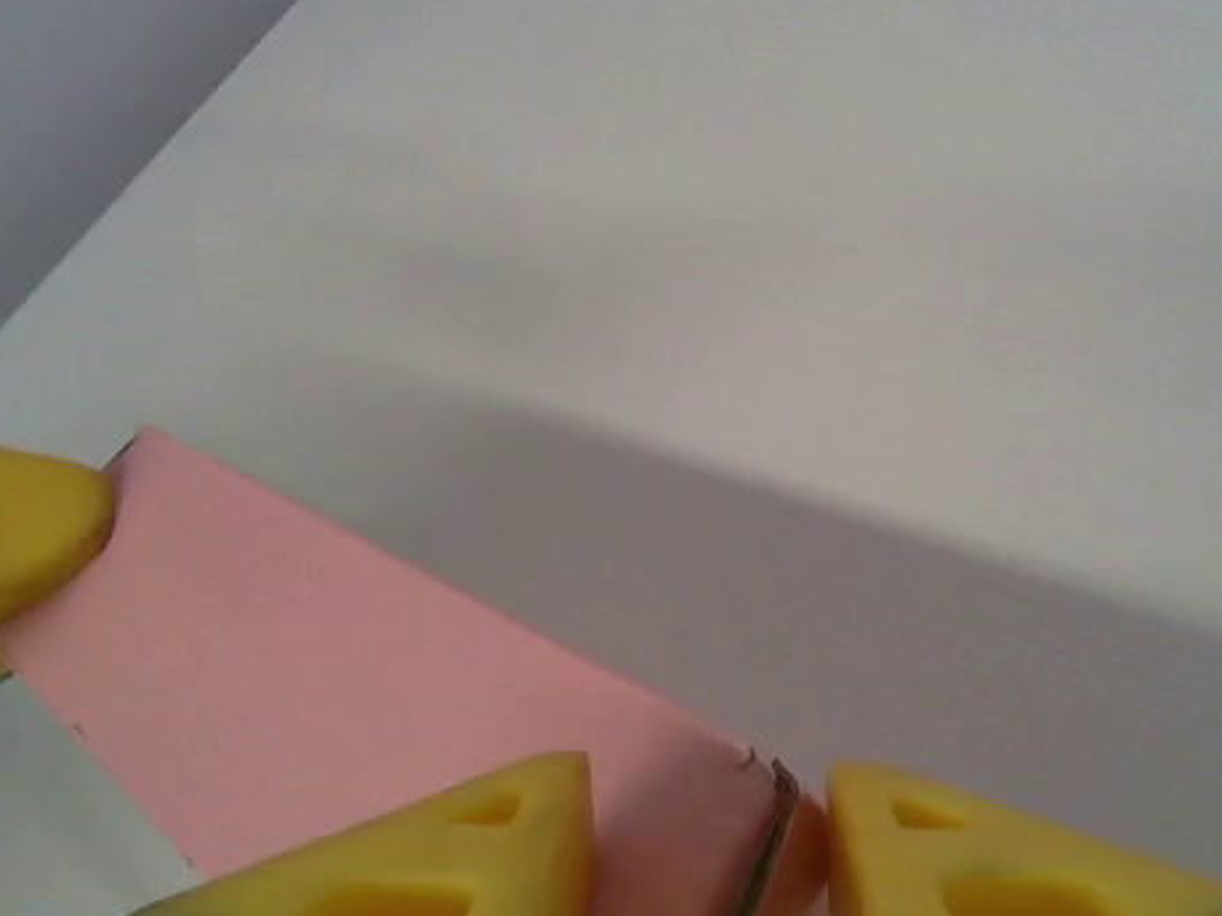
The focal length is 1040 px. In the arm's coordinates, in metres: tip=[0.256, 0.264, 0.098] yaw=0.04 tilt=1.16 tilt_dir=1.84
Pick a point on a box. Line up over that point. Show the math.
Box: at (339, 624)
Where the gripper would land: (724, 804)
Gap right in the picture ≈ -0.056 m
Gap up in the picture ≈ 0.031 m
Picture right, in the arm's axes = (cos(yaw), sin(yaw)) = (cos(0.04), sin(0.04)) = (0.999, 0.040)
Picture up, in the arm's axes = (-sin(yaw), cos(yaw)) = (-0.040, 0.999)
Move = gap right × picture right + gap up × picture up = -0.056 × (0.999, 0.040) + 0.031 × (-0.040, 0.999) = (-0.057, 0.029) m
Goal = tip + move = (0.256, 0.264) + (-0.057, 0.029) = (0.199, 0.293) m
Length of the move = √((-0.057)² + 0.029²) = 0.064 m
Lined up before the move (within 0.02 m)? 0.064 ≥ 0.02, so no
